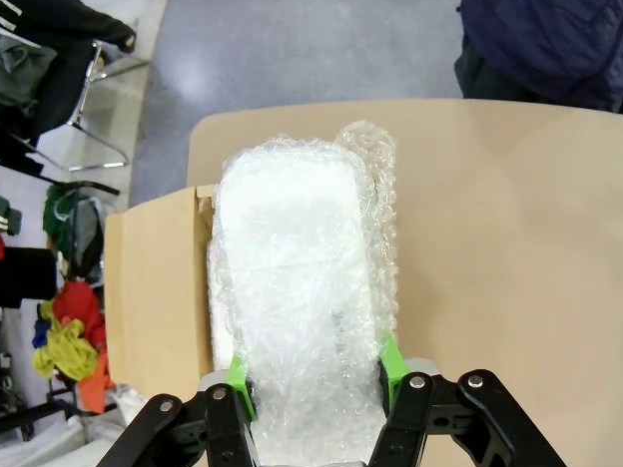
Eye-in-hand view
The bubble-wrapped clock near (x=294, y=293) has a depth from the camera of 11.4 cm.
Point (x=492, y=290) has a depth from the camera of 37.8 cm.
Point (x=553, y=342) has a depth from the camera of 35.4 cm.
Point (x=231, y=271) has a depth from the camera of 11.4 cm.
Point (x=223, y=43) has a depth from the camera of 155.4 cm.
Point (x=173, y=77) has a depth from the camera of 158.4 cm.
